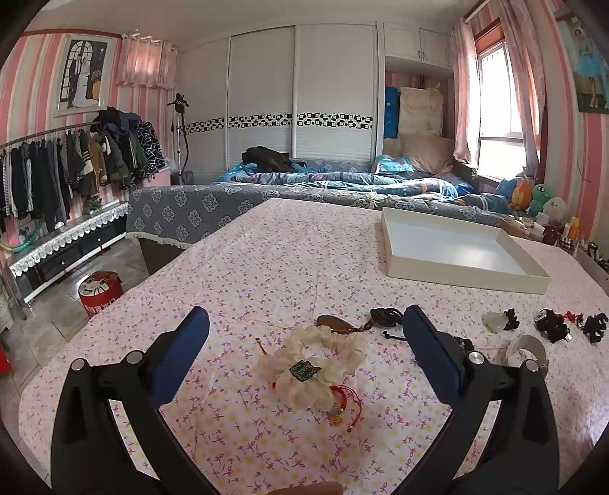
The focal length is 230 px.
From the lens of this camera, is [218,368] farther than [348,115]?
No

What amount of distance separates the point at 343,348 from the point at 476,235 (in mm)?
485

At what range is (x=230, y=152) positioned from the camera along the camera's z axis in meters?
2.938

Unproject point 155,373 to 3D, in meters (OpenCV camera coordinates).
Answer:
(-0.047, 0.042, 0.055)

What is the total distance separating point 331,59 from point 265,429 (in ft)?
10.251

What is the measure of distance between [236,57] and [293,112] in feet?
4.006

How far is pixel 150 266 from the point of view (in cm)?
123.7

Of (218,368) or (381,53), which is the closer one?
(218,368)

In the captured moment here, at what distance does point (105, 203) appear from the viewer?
6.669 feet

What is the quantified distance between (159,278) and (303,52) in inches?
120.67

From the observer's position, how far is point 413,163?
2.261 m

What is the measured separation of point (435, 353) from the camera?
0.071 meters

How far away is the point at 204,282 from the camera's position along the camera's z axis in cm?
28.6

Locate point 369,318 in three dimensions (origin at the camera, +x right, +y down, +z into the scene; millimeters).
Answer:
(71, 82, 241)

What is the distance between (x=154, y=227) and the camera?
1.077 meters

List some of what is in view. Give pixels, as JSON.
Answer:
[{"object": "black cord", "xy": [335, 325]}, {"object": "cream scrunchie", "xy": [312, 365]}, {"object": "black tie", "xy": [511, 320]}, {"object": "clothes rack", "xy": [57, 164]}, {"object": "red cord charm", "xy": [342, 399]}, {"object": "bed", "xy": [342, 186]}]

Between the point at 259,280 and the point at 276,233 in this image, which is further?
the point at 276,233

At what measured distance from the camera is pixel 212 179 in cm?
312.2
